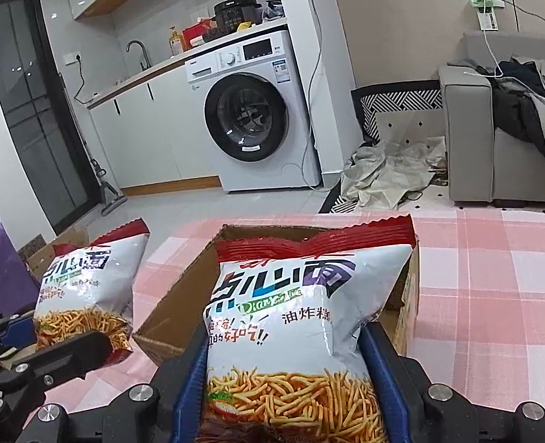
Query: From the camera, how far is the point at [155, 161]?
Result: 2.744 meters
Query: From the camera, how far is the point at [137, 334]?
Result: 0.263 meters
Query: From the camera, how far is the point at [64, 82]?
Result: 2.469 meters
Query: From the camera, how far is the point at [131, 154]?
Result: 2.841 meters
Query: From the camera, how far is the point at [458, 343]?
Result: 0.288 meters
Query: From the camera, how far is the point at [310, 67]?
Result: 1.669 meters
